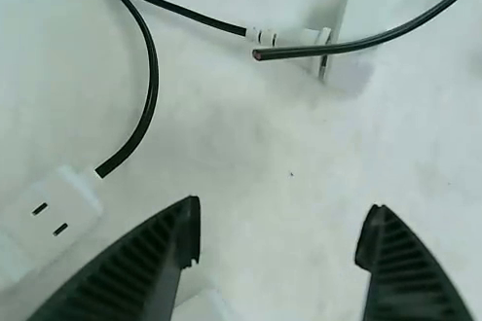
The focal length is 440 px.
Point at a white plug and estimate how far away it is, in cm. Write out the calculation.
Location: (58, 209)
Opposite edges: (0, 216), (40, 267)
Apparent size = √((40 − 0)² + (267 − 216)²) = 65 px
Real size ≈ 3.1 cm
Distance from the camera = focal length × real size ÷ apparent size = 440 × 3.1 ÷ 65 = 21.0 cm
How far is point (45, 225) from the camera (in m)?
0.202
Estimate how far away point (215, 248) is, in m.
0.195
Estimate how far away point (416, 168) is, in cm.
19.8
